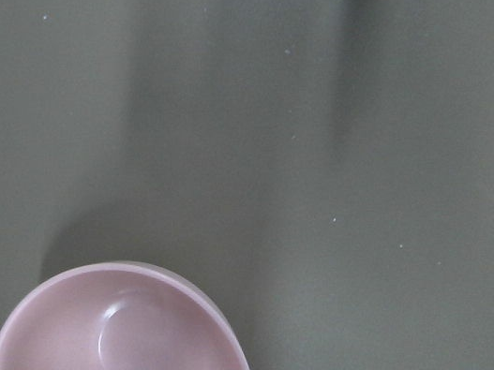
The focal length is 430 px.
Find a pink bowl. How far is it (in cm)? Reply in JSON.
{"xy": [107, 316], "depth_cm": 26.2}
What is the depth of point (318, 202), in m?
0.25
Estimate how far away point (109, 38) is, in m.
0.27
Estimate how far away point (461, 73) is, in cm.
24.1
